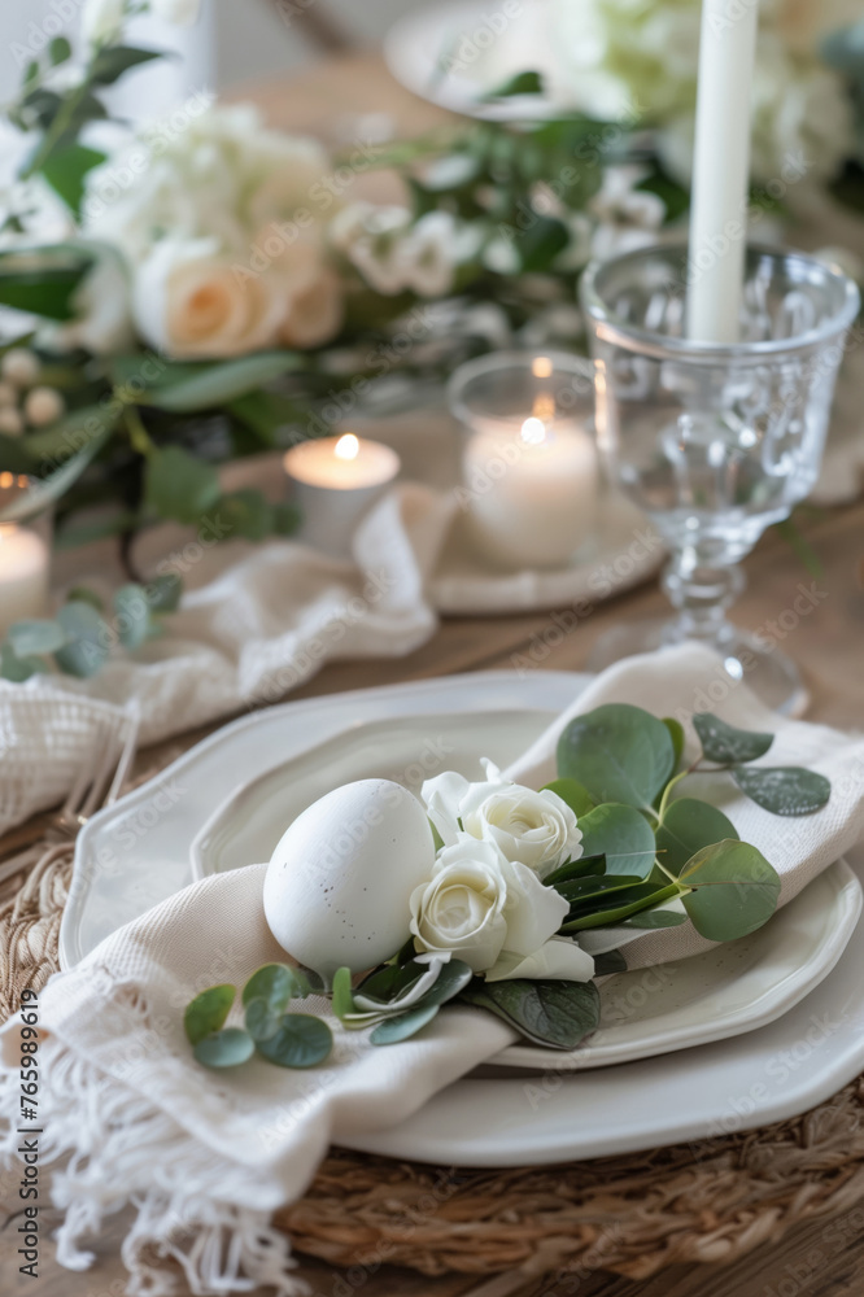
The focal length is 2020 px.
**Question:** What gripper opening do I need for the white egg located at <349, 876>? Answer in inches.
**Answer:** 1.6 inches.

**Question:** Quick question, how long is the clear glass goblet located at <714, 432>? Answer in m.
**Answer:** 0.154 metres.

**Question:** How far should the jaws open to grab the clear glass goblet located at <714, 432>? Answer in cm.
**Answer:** 8.3 centimetres.

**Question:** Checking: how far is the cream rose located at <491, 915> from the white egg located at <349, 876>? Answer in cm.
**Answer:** 4.1 centimetres.

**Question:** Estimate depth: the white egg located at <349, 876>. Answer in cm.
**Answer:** 55.3 centimetres.

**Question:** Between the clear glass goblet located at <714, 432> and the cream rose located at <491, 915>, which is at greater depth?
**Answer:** The clear glass goblet.

